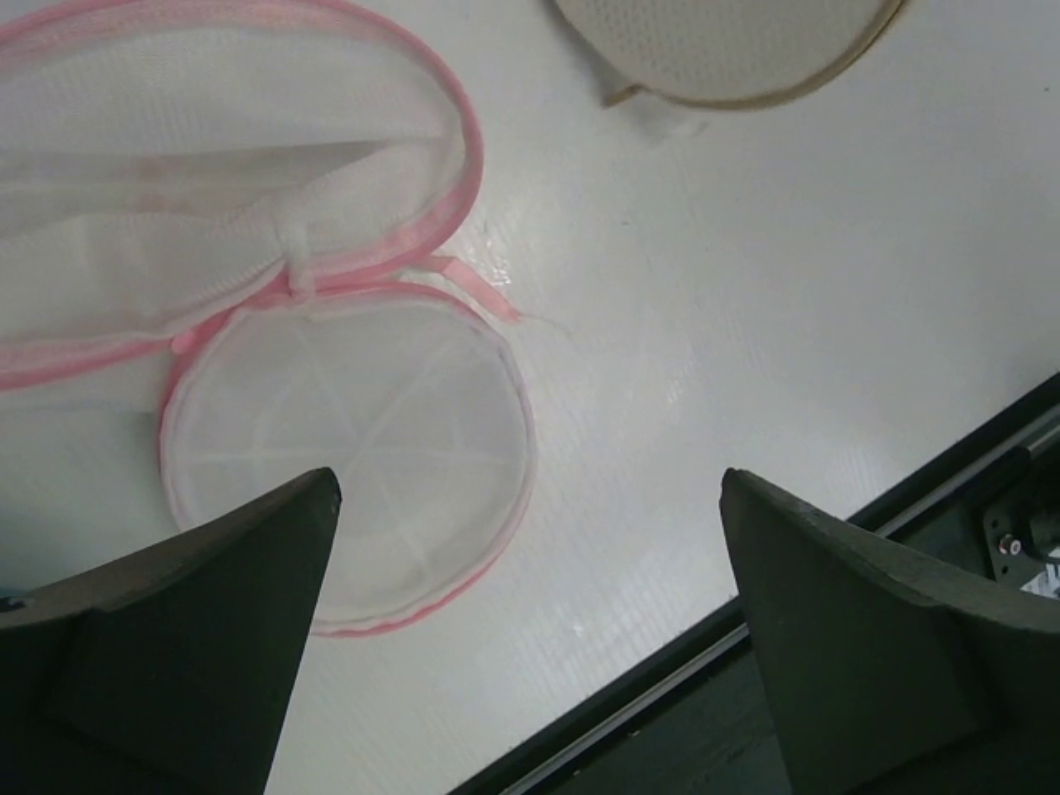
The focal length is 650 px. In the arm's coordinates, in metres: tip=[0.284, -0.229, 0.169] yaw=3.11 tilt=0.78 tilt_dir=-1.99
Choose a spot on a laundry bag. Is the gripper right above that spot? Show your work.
Laundry bag: at (226, 169)
Where the gripper would land: (418, 392)
Error right in the image: about -0.067 m
Error up in the image: about 0.083 m
Image right, in the arm's axes = (cos(yaw), sin(yaw)) = (cos(3.11), sin(3.11)) = (-1.000, 0.032)
Image up, in the arm's axes = (-sin(yaw), cos(yaw)) = (-0.032, -1.000)
Move = error right * image right + error up * image up = -0.067 * (-1.000, 0.032) + 0.083 * (-0.032, -1.000) = (0.064, -0.085) m
New position = tip + move = (0.284, -0.229) + (0.064, -0.085) = (0.348, -0.314) m
Length of the move = sqrt(0.064^2 + (-0.085)^2) = 0.106 m
Lined up (within 0.02 m)? 0.106 >= 0.02, so no
